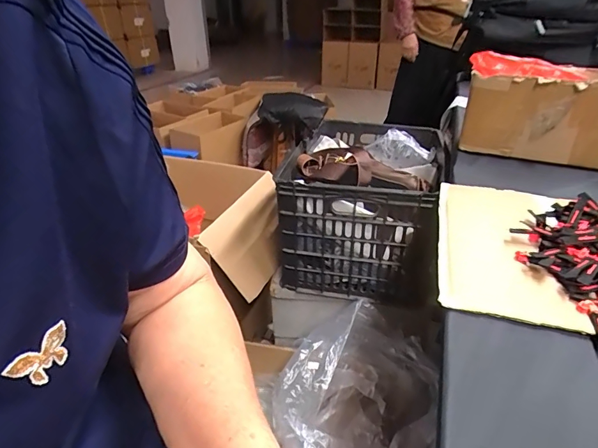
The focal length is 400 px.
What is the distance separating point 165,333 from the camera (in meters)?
0.285

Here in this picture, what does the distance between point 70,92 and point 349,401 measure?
2.542 feet

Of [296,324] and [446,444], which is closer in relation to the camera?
[446,444]

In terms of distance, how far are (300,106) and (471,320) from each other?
4.509ft

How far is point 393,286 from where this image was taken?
83.6 centimetres

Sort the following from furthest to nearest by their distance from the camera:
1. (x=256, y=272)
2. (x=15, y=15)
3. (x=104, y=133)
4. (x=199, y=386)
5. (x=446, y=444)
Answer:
(x=256, y=272), (x=446, y=444), (x=199, y=386), (x=104, y=133), (x=15, y=15)

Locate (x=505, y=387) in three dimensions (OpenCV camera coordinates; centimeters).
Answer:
(16.8, 13.3, 32.3)

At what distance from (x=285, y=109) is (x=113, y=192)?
1.487 metres

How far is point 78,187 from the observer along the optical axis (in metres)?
0.208

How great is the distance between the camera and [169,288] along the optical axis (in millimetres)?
303

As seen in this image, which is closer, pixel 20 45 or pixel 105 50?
pixel 20 45

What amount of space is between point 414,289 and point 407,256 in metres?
0.072

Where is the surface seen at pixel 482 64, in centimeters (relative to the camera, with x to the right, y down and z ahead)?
(33.6, -29.2, 72.4)

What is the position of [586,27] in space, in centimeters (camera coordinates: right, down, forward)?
(96.7, -66.0, 132.9)

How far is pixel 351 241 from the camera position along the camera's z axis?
0.824m

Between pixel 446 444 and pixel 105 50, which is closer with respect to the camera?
pixel 105 50

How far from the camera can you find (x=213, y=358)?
271 mm

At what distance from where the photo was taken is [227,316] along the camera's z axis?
32.1 centimetres

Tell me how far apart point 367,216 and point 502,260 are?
1.053ft

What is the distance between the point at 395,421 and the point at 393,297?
0.240 m

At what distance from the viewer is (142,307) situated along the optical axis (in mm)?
298

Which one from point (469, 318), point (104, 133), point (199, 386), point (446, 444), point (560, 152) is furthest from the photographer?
point (560, 152)

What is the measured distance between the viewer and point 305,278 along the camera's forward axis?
2.959ft
